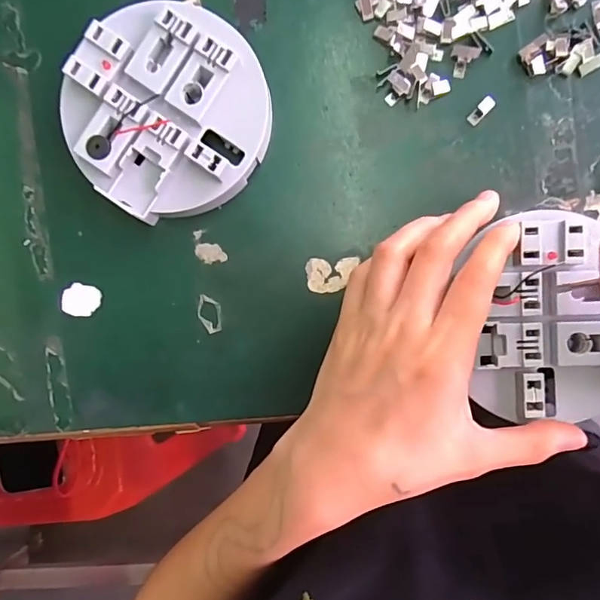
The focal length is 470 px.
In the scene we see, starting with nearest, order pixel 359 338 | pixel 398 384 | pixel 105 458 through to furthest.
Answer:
pixel 398 384
pixel 359 338
pixel 105 458

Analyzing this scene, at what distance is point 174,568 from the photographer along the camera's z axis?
27.1cm

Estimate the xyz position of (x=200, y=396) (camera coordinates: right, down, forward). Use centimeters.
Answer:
(-5.3, 5.2, 24.8)

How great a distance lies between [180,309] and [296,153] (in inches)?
4.09

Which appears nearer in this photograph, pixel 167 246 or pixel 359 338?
pixel 359 338

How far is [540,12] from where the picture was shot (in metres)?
0.24

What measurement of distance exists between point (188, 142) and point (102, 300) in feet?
0.32

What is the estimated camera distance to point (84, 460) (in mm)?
551

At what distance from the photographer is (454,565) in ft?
0.74

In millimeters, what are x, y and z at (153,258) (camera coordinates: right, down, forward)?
(-79, -22, 255)

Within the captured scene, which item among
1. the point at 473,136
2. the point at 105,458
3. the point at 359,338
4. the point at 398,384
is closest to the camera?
the point at 398,384

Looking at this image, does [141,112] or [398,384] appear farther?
[141,112]

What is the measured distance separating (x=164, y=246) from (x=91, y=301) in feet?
0.17

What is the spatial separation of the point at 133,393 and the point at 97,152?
124 mm

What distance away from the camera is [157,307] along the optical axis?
254 millimetres

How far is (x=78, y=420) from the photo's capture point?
0.25m

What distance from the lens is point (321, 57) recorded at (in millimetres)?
251

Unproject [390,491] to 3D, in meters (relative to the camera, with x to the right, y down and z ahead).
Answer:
(0.039, 0.083, 0.200)

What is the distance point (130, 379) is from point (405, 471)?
150 mm

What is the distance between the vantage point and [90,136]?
235mm

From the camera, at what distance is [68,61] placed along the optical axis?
0.23 m

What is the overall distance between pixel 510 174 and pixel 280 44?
138 mm

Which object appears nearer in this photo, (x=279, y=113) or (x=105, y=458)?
(x=279, y=113)
